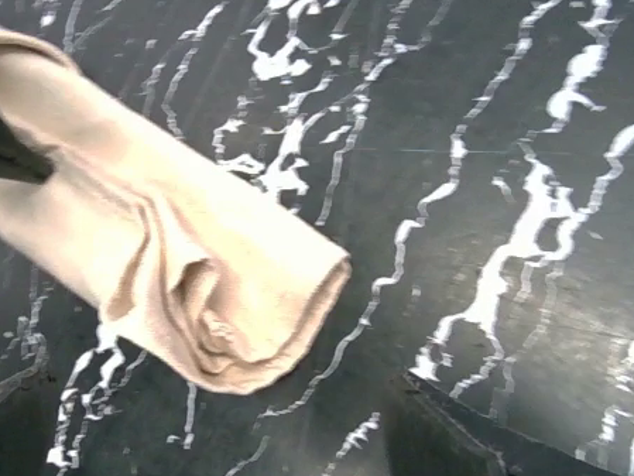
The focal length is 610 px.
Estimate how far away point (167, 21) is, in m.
0.291
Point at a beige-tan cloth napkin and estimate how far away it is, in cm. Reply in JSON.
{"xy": [206, 273], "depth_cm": 23.1}
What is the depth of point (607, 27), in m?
0.217
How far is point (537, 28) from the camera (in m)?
0.227
